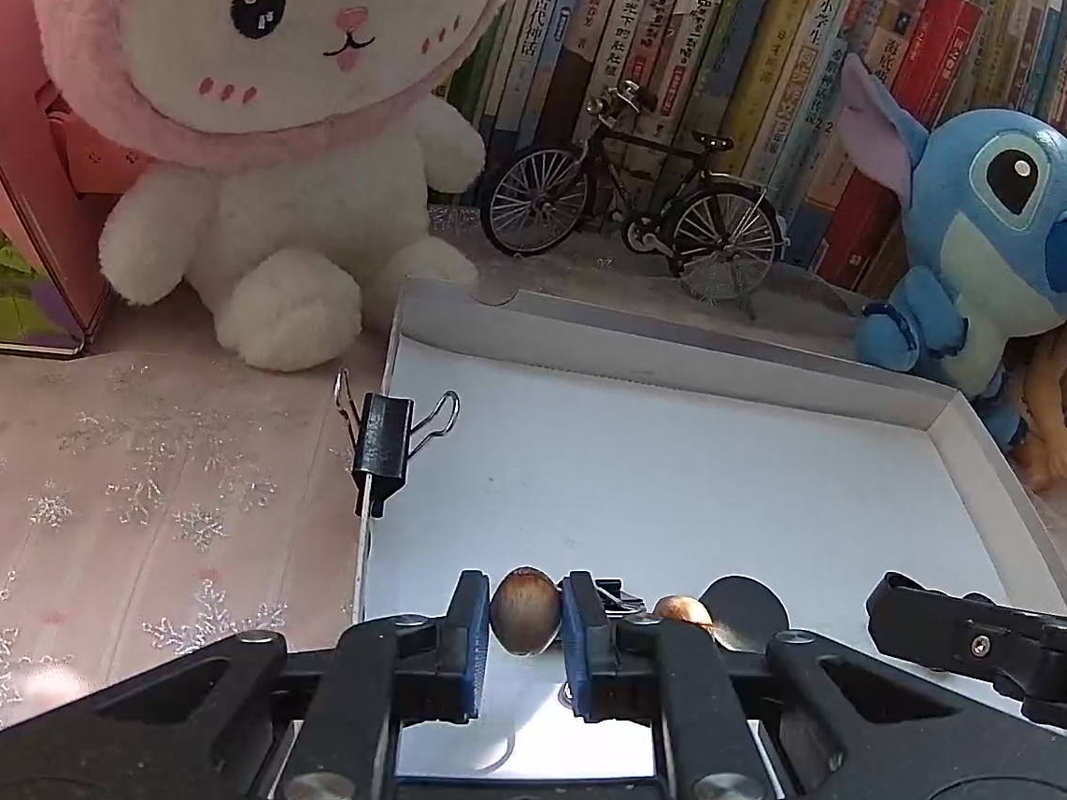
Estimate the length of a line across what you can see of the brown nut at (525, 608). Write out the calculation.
Actual span ≈ 2.0 cm
Edge pixels: (525, 566), (525, 655)
Span in pixels = 655 - 566 = 89 px
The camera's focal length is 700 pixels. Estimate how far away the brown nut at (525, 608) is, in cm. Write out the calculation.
Distance from the camera = focal length × actual span / span in pixels = 700 × 2.0 / 89 = 15.7 cm
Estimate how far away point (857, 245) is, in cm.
41.8
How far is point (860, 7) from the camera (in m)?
0.329
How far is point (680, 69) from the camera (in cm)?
35.9
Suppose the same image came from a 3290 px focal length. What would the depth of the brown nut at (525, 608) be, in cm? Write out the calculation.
Distance from the camera = focal length × actual span / span in pixels = 3290 × 2.0 / 89 = 73.9 cm
